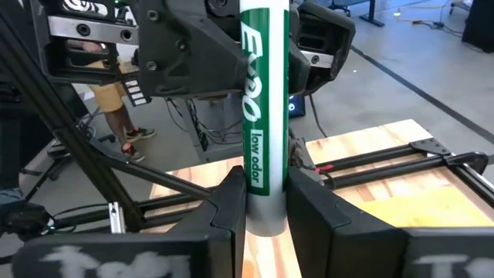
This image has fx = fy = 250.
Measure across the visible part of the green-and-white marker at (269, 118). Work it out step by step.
True span ≈ 1.6 cm
Opposite edges: (244, 118), (287, 118)
Apparent span = 287 - 244 = 43 px
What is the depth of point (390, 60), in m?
2.930
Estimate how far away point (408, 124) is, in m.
0.696
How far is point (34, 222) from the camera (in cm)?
56.8
